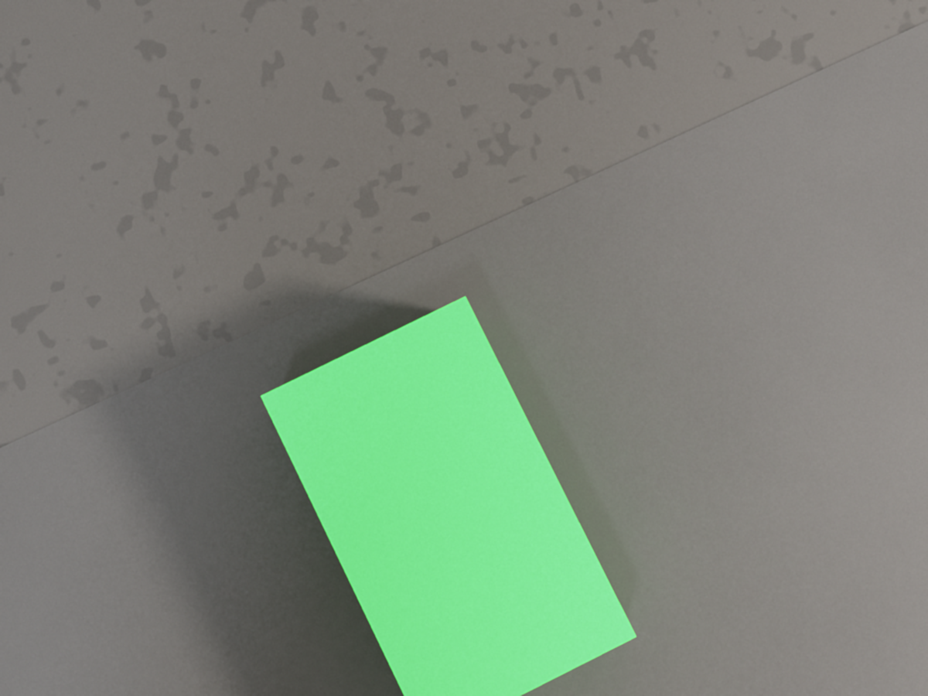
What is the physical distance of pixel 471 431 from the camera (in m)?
0.289

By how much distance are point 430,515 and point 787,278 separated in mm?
87

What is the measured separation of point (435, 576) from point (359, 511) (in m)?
0.018

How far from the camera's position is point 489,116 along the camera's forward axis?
0.319 meters

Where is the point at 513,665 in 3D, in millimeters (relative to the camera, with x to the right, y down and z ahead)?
(9, 56, 283)

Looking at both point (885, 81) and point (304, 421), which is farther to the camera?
point (885, 81)

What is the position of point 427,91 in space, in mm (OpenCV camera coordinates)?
(-7, -51, 320)

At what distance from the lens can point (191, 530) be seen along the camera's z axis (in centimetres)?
30.7

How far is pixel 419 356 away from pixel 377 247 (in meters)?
0.034

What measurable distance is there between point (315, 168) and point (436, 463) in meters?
0.068

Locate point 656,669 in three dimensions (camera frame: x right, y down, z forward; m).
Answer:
(0.037, 0.061, 0.303)

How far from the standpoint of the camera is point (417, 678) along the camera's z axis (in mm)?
282

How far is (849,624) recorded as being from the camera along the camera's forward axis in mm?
305

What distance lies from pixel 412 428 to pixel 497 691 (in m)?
0.049

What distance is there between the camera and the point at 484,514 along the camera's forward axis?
0.286 meters

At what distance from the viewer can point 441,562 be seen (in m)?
0.285

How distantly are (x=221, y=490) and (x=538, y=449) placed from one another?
0.064m

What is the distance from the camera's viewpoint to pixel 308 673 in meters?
0.303

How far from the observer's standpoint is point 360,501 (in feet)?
0.941

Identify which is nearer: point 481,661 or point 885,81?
point 481,661

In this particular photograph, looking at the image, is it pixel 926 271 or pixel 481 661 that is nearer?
pixel 481 661
